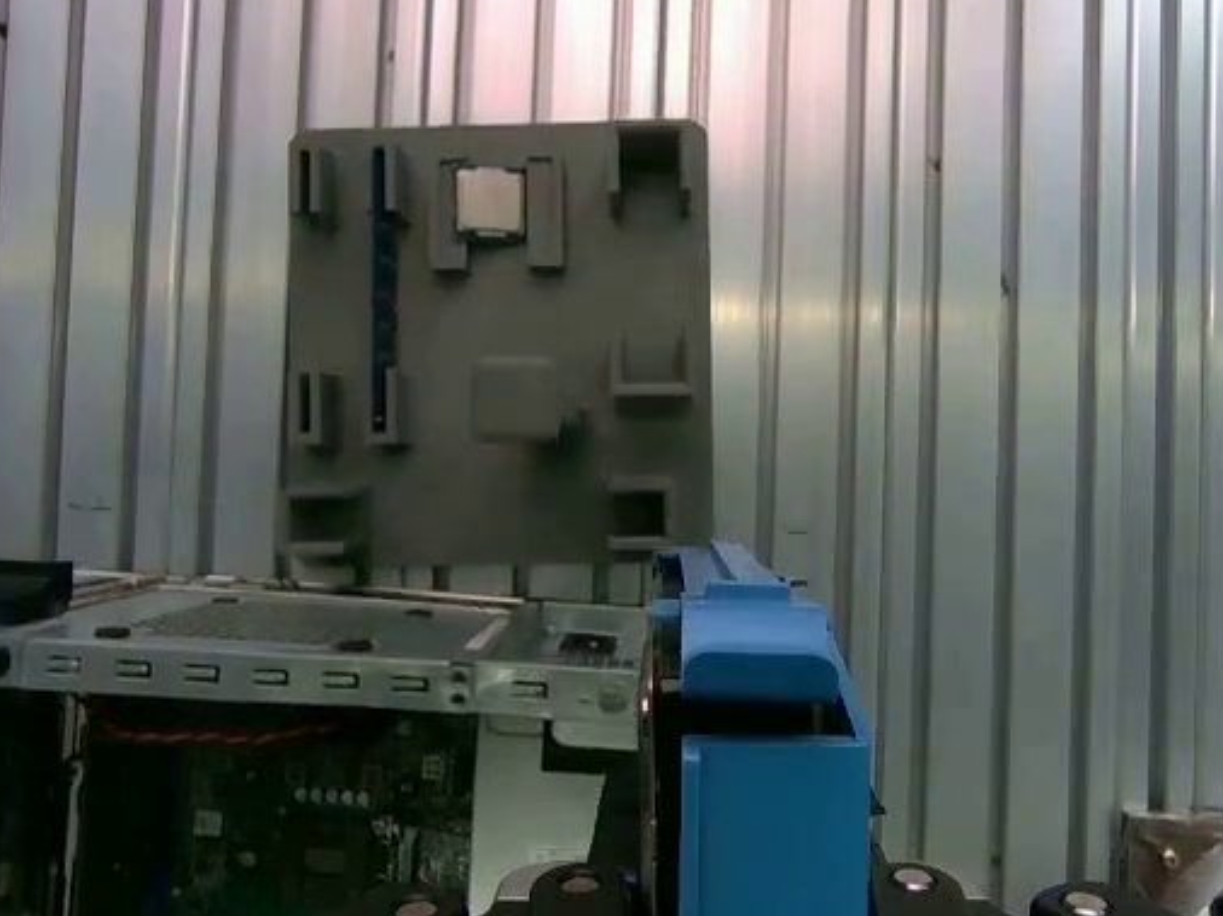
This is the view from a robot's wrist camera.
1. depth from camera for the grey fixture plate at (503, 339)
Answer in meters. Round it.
0.47
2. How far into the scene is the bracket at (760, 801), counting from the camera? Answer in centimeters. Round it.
11
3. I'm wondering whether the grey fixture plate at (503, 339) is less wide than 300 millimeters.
yes
